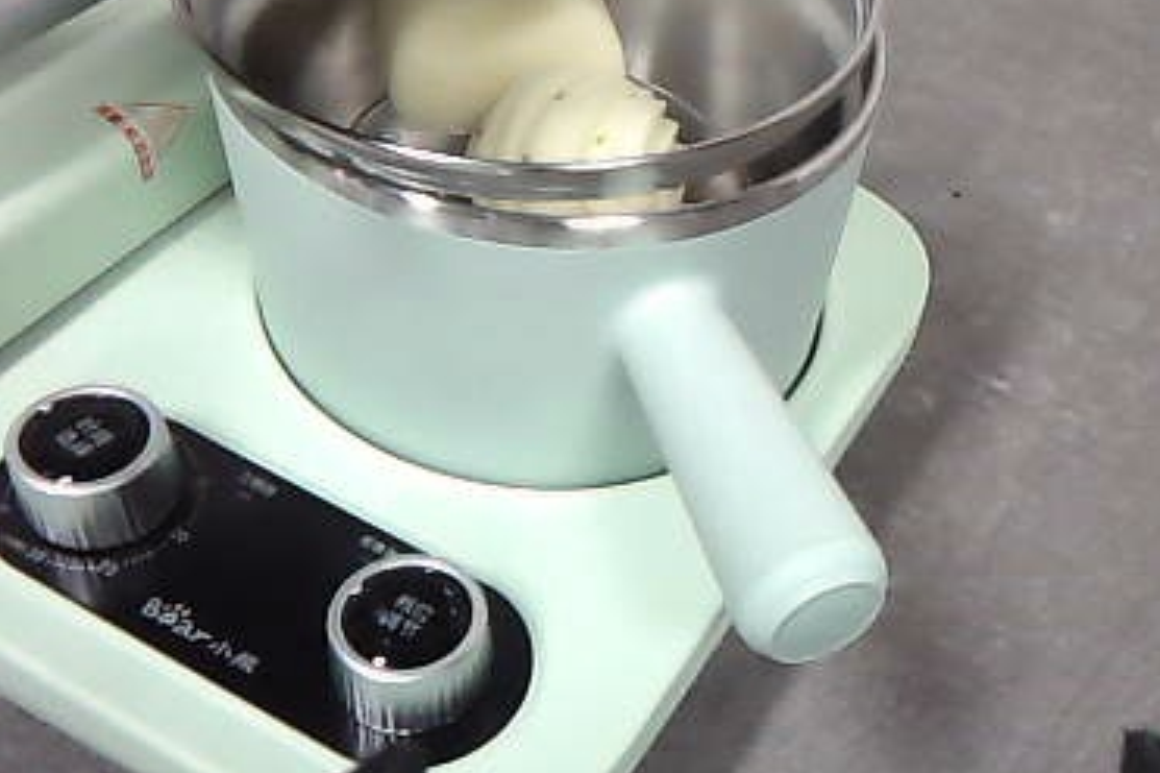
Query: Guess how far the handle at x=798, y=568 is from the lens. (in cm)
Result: Approximately 26.0 cm.
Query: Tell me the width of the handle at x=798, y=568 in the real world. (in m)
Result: Approximately 0.027 m.
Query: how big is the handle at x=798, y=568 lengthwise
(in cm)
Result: Approximately 8.6 cm.
